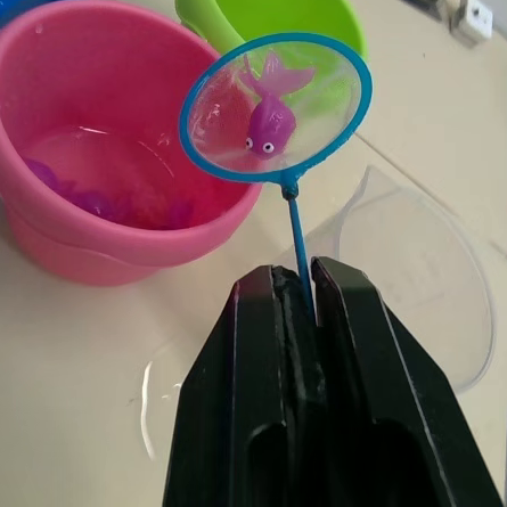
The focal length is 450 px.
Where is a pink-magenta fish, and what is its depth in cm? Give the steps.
Location: (274, 122)
Opposite edges: (250, 149), (281, 60)
Span in pixels = sqrt((281 - 250)**2 + (149 - 60)**2) = 94 px
Physical span ~ 3.8 cm
Distance from the camera = focal length * physical span / span in pixels = 450 * 3.8 / 94 = 18.2 cm
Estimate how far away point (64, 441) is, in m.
0.182
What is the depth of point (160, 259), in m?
0.164
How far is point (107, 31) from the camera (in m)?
0.185
